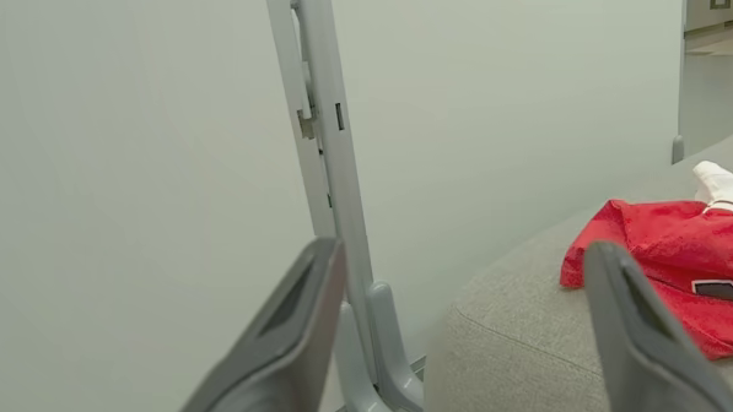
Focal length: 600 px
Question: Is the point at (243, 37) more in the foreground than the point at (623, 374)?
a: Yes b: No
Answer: b

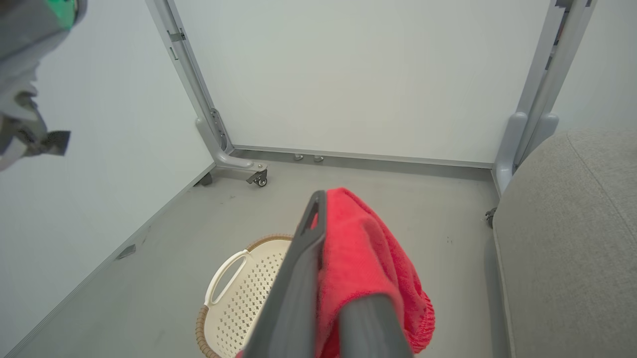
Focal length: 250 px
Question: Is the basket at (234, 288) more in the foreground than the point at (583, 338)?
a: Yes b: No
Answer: b

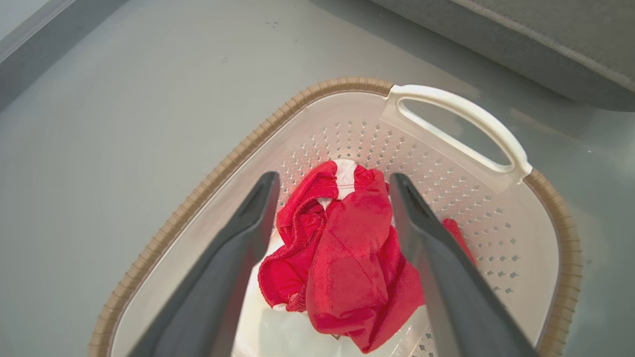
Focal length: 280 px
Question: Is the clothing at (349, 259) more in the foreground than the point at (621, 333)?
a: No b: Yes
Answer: b

